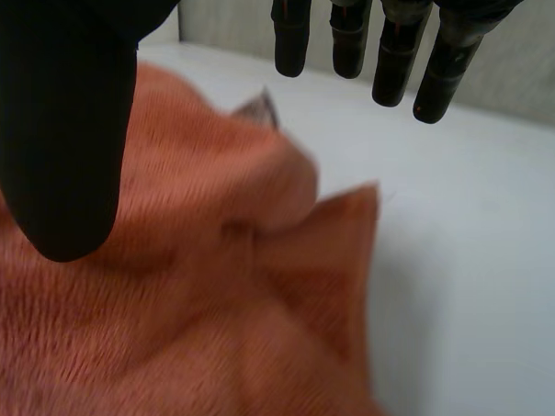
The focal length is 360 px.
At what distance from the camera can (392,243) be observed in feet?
0.810

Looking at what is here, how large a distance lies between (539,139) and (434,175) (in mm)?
261

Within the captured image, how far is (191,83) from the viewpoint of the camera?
0.575m

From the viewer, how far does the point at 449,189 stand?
32.0 centimetres

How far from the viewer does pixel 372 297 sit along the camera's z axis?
0.203m

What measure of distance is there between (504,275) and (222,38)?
0.787 meters

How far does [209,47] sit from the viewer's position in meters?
0.842

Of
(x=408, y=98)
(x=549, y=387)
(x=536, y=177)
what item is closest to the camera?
(x=549, y=387)

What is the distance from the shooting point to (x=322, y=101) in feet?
1.782

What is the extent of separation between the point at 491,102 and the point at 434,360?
20.97 inches

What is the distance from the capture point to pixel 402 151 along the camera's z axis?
0.393 metres

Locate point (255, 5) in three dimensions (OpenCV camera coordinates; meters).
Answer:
(-0.045, -0.421, 0.744)

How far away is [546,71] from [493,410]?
1.789 ft

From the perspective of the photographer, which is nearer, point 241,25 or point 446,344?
point 446,344

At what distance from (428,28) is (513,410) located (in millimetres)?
584

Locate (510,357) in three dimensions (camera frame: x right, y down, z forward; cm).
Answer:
(11.3, 7.2, 17.4)

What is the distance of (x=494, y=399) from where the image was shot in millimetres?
156

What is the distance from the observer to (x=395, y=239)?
0.824 ft

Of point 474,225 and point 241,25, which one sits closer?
point 474,225

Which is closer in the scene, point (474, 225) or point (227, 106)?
point (474, 225)

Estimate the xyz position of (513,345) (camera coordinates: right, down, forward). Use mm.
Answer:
(118, 69, 180)

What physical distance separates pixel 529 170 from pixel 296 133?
0.255 m

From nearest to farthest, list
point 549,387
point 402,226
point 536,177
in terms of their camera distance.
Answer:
1. point 549,387
2. point 402,226
3. point 536,177
